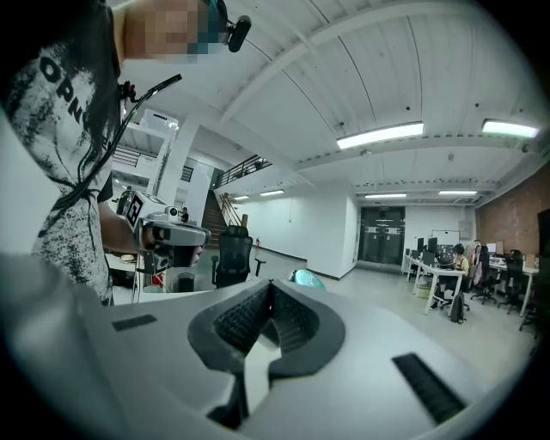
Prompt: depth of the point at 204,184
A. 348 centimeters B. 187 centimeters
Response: A

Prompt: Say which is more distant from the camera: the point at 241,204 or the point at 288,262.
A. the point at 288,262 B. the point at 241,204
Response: B

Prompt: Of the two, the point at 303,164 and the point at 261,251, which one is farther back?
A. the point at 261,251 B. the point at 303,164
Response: A

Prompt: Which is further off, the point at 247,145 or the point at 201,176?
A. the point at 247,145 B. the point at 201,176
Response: B

